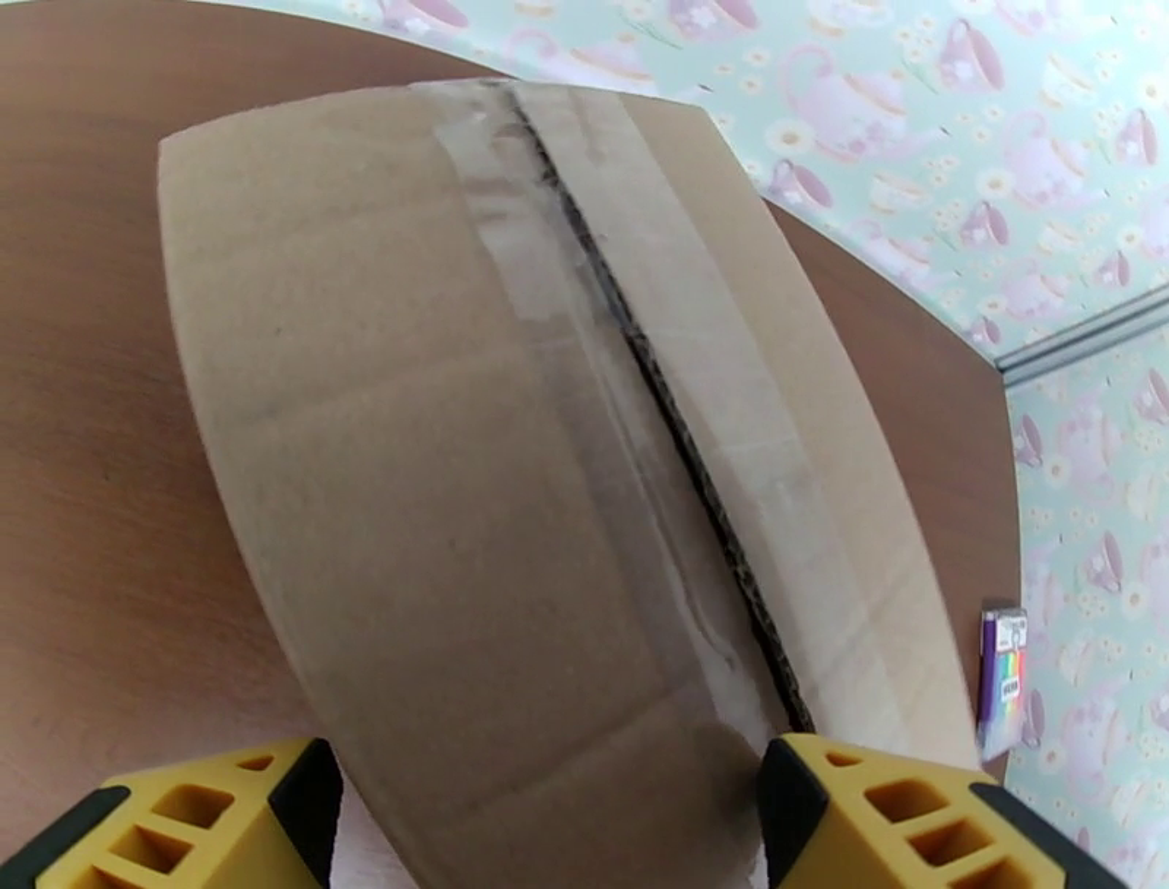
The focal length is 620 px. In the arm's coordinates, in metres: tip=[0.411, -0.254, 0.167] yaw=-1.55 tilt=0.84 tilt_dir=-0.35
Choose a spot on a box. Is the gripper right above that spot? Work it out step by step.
Box: at (484, 439)
Where the gripper would land: (569, 763)
Offset right in the picture: about -0.016 m
Offset up in the picture: about 0.050 m
Picture right, in the arm's axes = (cos(yaw), sin(yaw)) = (cos(-1.55), sin(-1.55)) = (0.021, -1.000)
Picture up, in the arm's axes = (-sin(yaw), cos(yaw)) = (1.000, 0.021)
Move = offset right * picture right + offset up * picture up = -0.016 * (0.021, -1.000) + 0.050 * (1.000, 0.021) = (0.050, 0.017) m
New position = tip + move = (0.411, -0.254) + (0.050, 0.017) = (0.461, -0.237) m
Distance to move = sqrt(0.050^2 + 0.017^2) = 0.053 m
Lined up (within 0.02 m)? 0.053 >= 0.02, so no
